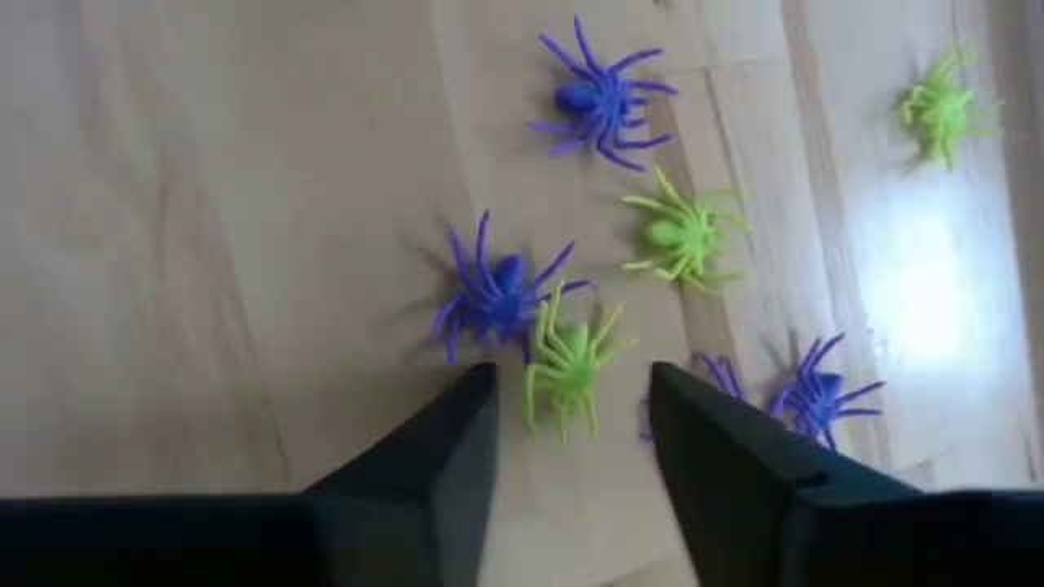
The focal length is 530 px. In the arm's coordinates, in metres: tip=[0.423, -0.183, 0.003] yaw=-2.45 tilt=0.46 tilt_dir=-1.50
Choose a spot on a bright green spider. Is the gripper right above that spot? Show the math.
Bright green spider: at (682, 235)
Where the gripper would land: (573, 378)
Error right in the image: about 0.027 m
Error up in the image: about 0.032 m
Image right, in the arm's axes = (cos(yaw), sin(yaw)) = (cos(-2.45), sin(-2.45)) = (-0.770, -0.638)
Image up, in the arm's axes = (-sin(yaw), cos(yaw)) = (0.638, -0.770)
Move = error right * image right + error up * image up = 0.027 * (-0.770, -0.638) + 0.032 * (0.638, -0.770) = (0.000, -0.042) m
New position = tip + move = (0.423, -0.183) + (0.000, -0.042) = (0.423, -0.225) m
Distance to move = sqrt(0.000^2 + (-0.042)^2) = 0.042 m
Lined up (within 0.02 m)? 0.042 >= 0.02, so no
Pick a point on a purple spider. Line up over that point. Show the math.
Purple spider: at (596, 100)
Where the gripper would land: (573, 378)
Error right in the image: about 0.005 m
Error up in the image: about 0.061 m
Image right, in the arm's axes = (cos(yaw), sin(yaw)) = (cos(-2.45), sin(-2.45)) = (-0.770, -0.638)
Image up, in the arm's axes = (-sin(yaw), cos(yaw)) = (0.638, -0.770)
Move = error right * image right + error up * image up = 0.005 * (-0.770, -0.638) + 0.061 * (0.638, -0.770) = (0.035, -0.050) m
New position = tip + move = (0.423, -0.183) + (0.035, -0.050) = (0.458, -0.233) m
Distance to move = sqrt(0.035^2 + (-0.050)^2) = 0.061 m
Lined up before the move (within 0.02 m)? 0.061 >= 0.02, so no
